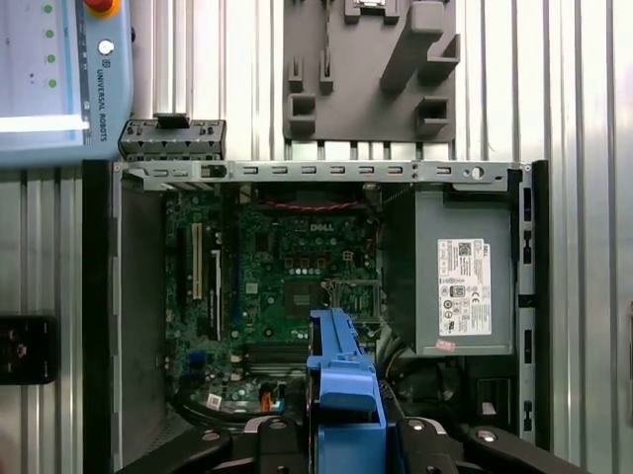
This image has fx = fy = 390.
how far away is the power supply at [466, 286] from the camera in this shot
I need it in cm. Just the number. 31.4
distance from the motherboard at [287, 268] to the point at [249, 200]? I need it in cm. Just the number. 8.8
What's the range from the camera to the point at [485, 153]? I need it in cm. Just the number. 47.3
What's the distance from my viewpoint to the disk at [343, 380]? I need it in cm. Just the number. 12.3
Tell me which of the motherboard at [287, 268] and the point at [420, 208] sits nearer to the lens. point at [420, 208]
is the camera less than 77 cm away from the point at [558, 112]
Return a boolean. true
